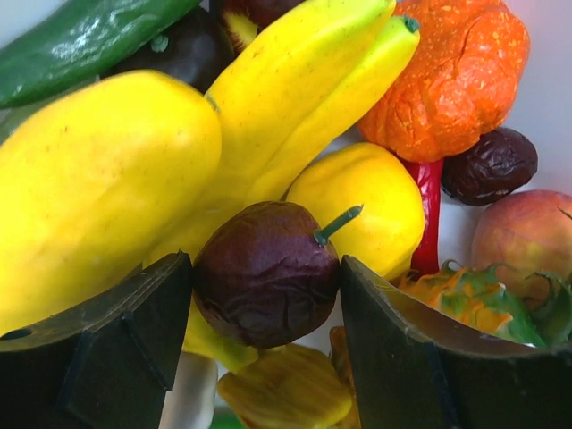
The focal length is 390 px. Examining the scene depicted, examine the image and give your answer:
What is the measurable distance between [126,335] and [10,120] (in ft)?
0.39

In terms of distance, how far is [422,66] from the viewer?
6.46 inches

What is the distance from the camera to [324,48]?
126 millimetres

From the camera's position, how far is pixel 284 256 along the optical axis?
127 mm

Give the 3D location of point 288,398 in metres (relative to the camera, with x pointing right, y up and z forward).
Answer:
(0.001, -0.069, 0.145)

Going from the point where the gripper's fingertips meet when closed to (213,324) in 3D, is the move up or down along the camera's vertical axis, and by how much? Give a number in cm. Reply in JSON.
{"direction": "down", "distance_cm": 2.1}

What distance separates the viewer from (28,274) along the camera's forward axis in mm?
105

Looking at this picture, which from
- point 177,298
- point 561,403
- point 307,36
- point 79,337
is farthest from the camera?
point 307,36

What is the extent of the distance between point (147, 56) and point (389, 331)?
143mm

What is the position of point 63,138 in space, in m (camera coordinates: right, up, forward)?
(-0.060, 0.020, 0.103)

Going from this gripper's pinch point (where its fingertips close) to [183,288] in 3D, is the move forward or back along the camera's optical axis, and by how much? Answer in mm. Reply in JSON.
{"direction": "back", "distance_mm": 44}

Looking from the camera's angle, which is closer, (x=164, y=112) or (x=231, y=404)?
(x=164, y=112)

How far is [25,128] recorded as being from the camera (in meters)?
0.11

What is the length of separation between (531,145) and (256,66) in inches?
6.36

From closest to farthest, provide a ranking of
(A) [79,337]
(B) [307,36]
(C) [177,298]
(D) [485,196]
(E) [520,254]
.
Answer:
1. (A) [79,337]
2. (C) [177,298]
3. (B) [307,36]
4. (E) [520,254]
5. (D) [485,196]

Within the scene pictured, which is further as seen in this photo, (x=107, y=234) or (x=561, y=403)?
(x=107, y=234)

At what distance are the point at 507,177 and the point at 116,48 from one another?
0.640 ft

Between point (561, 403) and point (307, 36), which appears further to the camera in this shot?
point (307, 36)

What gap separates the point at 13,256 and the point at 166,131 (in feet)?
0.18

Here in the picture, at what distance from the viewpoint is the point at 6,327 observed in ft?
0.36

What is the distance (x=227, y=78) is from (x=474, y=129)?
0.11 m

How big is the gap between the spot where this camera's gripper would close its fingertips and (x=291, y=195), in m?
0.05

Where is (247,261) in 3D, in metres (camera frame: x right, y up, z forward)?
(-0.013, -0.015, 0.127)

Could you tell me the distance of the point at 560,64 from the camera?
178 millimetres

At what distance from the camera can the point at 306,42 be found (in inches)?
4.89

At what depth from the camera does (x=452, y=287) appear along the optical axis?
0.546 feet

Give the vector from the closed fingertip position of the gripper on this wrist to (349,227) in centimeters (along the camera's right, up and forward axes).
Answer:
(3.4, 1.3, 1.3)
